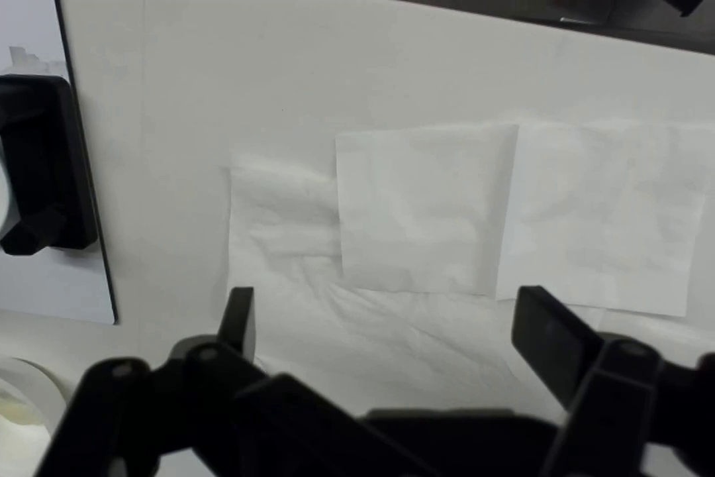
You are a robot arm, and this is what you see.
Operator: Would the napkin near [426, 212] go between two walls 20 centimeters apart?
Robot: Yep
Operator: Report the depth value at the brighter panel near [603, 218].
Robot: 32.1 centimeters
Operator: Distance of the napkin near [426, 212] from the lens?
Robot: 34.6 centimeters
